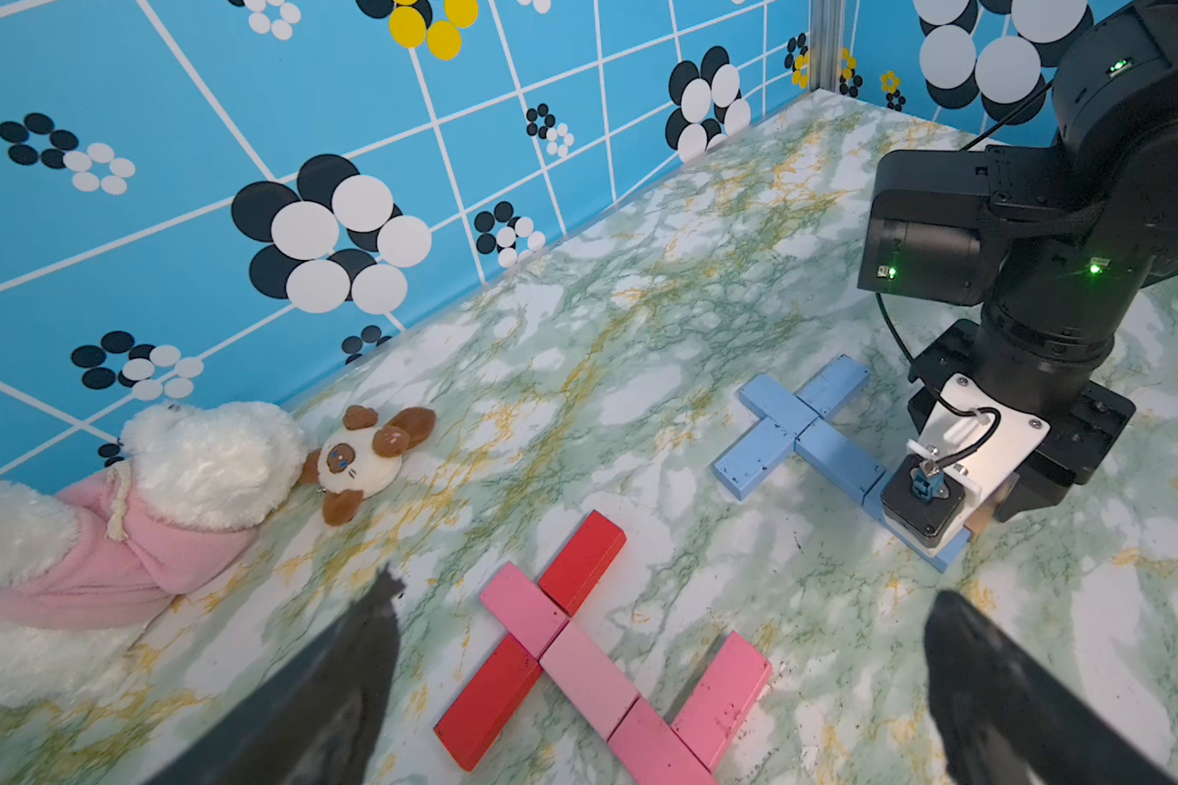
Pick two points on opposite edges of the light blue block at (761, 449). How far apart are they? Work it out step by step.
Real span ≈ 6.4 cm
Edge pixels: (725, 484), (784, 428)
Span in pixels = sqrt((784 - 725)^2 + (484 - 428)^2) = 81 px
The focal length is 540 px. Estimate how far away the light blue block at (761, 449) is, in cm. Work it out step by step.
Distance from the camera = focal length * real span / span in pixels = 540 * 6.4 / 81 = 42.7 cm
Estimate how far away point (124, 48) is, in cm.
40.0
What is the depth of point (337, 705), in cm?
8.1
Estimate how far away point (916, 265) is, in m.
0.270
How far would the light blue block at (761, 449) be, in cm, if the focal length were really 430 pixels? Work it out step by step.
Distance from the camera = focal length * real span / span in pixels = 430 * 6.4 / 81 = 34.0 cm
